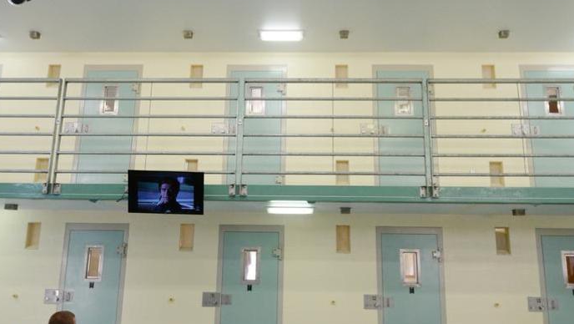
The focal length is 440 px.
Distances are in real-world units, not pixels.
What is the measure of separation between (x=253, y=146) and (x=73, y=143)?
2920mm

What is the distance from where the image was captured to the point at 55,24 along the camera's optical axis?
747cm

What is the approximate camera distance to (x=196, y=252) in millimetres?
6930

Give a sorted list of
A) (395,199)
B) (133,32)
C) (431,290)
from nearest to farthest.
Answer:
(395,199) → (431,290) → (133,32)

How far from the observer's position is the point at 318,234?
6.71 meters

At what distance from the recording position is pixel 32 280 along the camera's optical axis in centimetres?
717

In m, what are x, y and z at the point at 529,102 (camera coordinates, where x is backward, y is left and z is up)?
(-6.86, -3.97, 0.97)

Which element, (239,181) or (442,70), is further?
(442,70)

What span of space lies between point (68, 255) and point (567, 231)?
7.75 meters

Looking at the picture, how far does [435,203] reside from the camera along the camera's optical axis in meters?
5.21

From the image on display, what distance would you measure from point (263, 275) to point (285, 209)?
1215 mm

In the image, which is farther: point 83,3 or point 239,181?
point 83,3

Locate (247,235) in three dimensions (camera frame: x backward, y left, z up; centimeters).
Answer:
(-688, 58, -116)

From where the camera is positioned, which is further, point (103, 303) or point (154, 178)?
point (103, 303)

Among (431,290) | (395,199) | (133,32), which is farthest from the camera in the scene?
(133,32)

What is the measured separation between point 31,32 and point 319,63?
456 centimetres

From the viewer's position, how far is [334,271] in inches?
256

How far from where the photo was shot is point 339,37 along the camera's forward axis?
7174 mm

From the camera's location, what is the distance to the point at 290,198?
18.0ft

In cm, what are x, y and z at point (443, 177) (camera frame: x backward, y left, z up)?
(-672, -250, -25)

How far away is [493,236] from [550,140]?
185 cm

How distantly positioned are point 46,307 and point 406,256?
5.56m

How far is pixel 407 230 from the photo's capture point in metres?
6.53
